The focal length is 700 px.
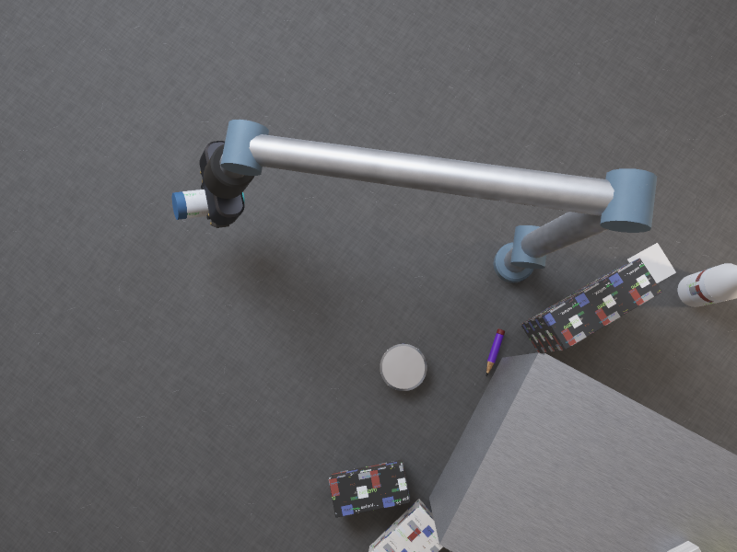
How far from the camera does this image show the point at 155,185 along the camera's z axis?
1.365 metres

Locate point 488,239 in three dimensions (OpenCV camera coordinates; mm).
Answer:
(227, -69, 1320)

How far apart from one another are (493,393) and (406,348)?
0.603 ft

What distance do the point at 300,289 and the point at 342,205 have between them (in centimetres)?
17.9

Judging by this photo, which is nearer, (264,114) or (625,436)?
(625,436)

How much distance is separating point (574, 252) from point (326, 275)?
0.467 meters

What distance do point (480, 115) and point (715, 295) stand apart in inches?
20.98

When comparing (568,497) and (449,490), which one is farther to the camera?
(449,490)

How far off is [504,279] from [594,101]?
0.393 m

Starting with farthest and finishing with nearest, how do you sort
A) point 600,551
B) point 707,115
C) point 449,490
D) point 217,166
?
point 707,115
point 449,490
point 217,166
point 600,551

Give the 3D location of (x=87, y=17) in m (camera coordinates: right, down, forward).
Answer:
(-0.569, -0.524, 1.420)

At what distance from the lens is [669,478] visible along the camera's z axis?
0.919 metres

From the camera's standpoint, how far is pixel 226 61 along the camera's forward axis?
1393 millimetres

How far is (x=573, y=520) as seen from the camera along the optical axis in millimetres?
917

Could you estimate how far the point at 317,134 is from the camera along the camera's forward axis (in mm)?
1364

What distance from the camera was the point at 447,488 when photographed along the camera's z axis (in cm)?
110.6

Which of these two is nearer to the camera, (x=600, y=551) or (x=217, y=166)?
(x=600, y=551)

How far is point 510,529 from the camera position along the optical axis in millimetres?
919

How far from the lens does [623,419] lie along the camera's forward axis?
93.2 cm

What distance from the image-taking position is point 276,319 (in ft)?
4.325

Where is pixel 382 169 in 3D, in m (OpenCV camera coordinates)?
(0.018, -0.131, 0.861)

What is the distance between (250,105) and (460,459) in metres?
0.779

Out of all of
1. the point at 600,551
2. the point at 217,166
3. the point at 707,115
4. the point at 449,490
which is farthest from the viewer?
the point at 707,115
